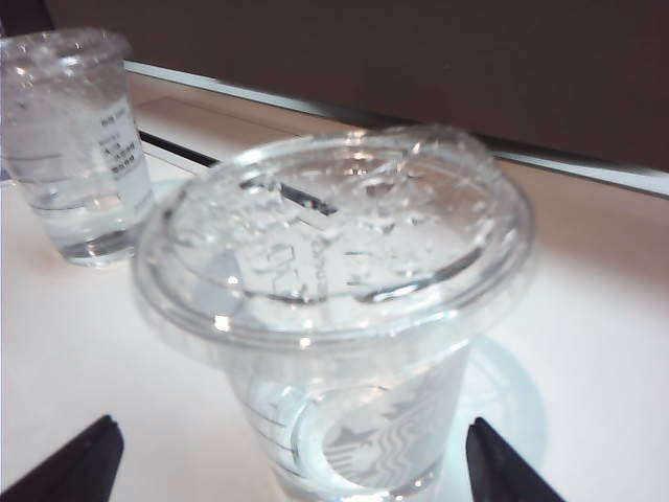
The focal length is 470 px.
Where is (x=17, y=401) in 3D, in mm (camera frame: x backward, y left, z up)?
(-217, 147, -69)

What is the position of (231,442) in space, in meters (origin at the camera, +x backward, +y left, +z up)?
(-0.190, 0.043, -0.077)

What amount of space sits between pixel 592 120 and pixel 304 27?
10.32 inches

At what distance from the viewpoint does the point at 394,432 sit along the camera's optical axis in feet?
0.415

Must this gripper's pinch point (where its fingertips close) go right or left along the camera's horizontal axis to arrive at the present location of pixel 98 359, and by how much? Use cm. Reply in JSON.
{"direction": "left", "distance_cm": 11.0}

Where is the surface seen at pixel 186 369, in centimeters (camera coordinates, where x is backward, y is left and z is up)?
(-22.5, 7.3, -5.7)

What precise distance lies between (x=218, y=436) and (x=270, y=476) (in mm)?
29

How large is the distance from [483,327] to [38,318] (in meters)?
0.240

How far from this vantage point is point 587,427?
0.598 feet

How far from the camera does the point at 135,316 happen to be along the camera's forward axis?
0.856 ft

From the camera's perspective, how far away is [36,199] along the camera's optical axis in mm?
274

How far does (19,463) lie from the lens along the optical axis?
0.190 metres

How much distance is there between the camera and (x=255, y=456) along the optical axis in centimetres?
18.4

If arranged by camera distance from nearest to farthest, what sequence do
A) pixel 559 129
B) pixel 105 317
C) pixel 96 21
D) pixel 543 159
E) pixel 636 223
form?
pixel 105 317 → pixel 636 223 → pixel 559 129 → pixel 543 159 → pixel 96 21

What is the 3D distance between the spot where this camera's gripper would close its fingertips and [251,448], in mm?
103

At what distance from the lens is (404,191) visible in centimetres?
12.5

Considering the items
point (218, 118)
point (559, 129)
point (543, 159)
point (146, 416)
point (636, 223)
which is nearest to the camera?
point (146, 416)

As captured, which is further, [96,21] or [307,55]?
[96,21]

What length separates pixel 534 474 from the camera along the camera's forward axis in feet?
0.269

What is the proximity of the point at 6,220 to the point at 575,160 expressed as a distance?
0.437m

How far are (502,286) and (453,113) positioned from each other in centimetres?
17.9

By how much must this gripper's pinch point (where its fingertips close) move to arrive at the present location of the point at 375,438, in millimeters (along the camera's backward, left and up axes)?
(-31, -18, -13)

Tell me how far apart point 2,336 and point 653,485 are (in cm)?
30.5

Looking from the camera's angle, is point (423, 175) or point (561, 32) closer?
point (423, 175)

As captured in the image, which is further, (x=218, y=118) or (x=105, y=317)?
(x=218, y=118)

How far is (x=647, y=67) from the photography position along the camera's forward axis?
273 millimetres

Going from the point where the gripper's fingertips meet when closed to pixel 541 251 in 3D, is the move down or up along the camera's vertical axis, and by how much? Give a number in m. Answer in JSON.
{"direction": "up", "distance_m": 0.036}
